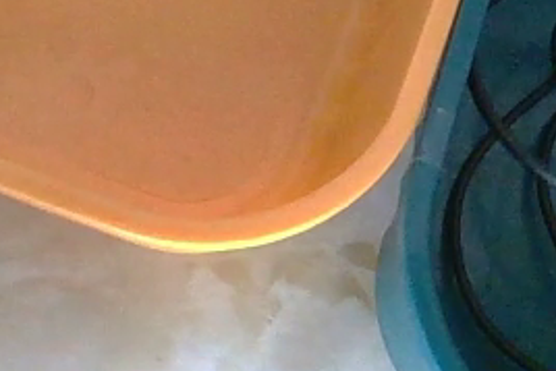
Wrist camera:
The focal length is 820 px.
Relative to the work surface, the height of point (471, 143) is 0.0 centimeters.
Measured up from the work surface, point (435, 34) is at 6.6 centimeters.
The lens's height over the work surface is 21.7 centimeters.
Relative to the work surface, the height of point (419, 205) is 6.6 centimeters.
